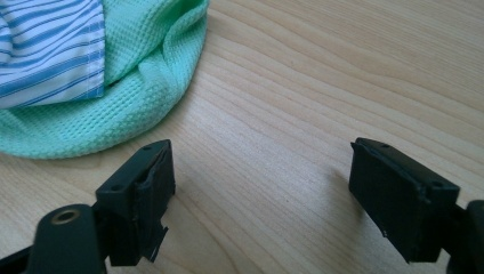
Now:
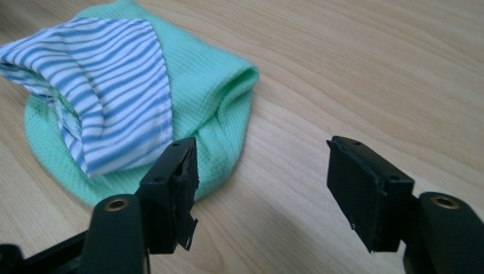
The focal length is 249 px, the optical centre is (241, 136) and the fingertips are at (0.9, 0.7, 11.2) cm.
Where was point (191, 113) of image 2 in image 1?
[129, 44]
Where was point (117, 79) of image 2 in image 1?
[37, 8]
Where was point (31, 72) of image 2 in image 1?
out of view
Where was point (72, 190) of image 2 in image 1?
out of view
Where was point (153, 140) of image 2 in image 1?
[77, 71]
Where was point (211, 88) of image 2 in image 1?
[150, 11]
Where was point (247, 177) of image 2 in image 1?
[194, 115]
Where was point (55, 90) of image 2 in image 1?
out of view
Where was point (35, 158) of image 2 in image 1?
out of view
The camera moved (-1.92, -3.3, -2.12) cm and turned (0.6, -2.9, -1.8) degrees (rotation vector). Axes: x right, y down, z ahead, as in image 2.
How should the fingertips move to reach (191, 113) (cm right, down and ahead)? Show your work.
Same point in image 1: (129, 44)
Lens distortion: small
Corrected for the turn = (129, 44) rotated by (-0.6, 2.9, 1.8) degrees = (147, 46)
Disparity in y = 46 - 113 = -67 px
Pixels from centre = 46 - 136 = -90 px
Depth = (focal length · move down - pixels from centre · move ahead) / disparity = (249 · (-3.3) - (-90) · (-2.12)) / (-67) = (-821.7 - 190.8) / (-67) = -1012.5 / (-67) = 15.1 cm
Right of the camera = (x - centre x) · depth / focal length = (191 - 241) · 15.1 / 249 = -3.0 cm
Down from the camera = (y - centre y) · depth / focal length = (113 - 136) · 15.1 / 249 = -1.4 cm
From the fingertips = (right, down, depth) - fingertips = (-3.0, -1.4, 15.1) - (0.9, 0.7, 11.2) = (-3.9, -2.1, 3.9) cm
Between the fingers? no
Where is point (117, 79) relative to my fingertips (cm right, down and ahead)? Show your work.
Same point in image 1: (37, 8)
Lens distortion: small
Corrected for the turn = (37, 8) rotated by (-0.6, 2.9, 1.8) degrees = (62, 10)
Disparity in y = 10 - 79 = -69 px
Pixels from centre = 10 - 136 = -126 px
Depth = (focal length · move down - pixels from centre · move ahead) / disparity = (249 · (-3.3) - (-126) · (-2.12)) / (-69) = (-821.7 - 267.12) / (-69) = -1088.82 / (-69) = 15.8 cm
Right of the camera ≈ -8.0 cm
Down from the camera ≈ -3.7 cm
From the fingertips = (right, down, depth) - fingertips = (-8.0, -3.7, 15.8) - (0.9, 0.7, 11.2) = (-8.9, -4.4, 4.6) cm
Between the fingers? no
